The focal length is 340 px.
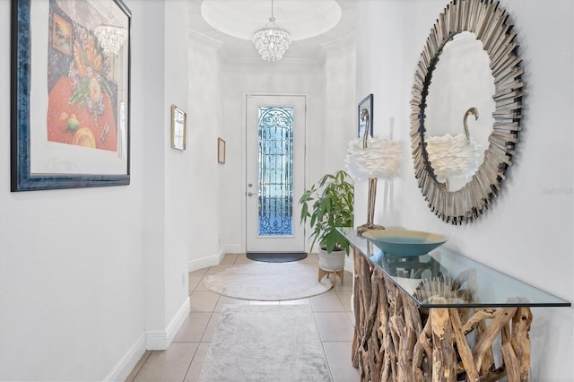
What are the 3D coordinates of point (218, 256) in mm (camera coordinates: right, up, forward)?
(-918, -870, 4570)

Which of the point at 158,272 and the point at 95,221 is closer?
the point at 95,221

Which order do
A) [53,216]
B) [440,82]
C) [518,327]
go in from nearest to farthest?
1. [518,327]
2. [53,216]
3. [440,82]

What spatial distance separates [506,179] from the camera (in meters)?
1.17

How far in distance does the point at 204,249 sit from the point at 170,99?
2.41m

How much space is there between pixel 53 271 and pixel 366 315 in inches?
57.1

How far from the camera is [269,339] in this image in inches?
97.2

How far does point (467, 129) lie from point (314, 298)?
2370 mm

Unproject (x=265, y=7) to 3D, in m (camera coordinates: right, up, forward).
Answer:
(-0.25, 2.15, 4.00)

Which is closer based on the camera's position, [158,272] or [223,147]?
[158,272]

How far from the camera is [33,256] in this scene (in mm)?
1213

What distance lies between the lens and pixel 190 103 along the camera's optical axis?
4145 mm

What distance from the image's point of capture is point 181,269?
2.73 meters

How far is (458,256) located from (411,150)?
2.31 ft

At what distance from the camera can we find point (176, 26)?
2.51m

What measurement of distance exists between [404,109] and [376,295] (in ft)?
3.55

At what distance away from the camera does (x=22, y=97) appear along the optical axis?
1.13 metres

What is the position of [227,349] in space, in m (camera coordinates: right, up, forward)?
(-0.40, -1.07, 2.32)

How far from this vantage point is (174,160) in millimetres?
2516

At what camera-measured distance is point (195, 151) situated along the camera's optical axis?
13.8ft

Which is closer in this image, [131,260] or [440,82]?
[440,82]

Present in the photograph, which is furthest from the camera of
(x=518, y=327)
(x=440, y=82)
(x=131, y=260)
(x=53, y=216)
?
(x=131, y=260)

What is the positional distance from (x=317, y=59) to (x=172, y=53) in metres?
2.95
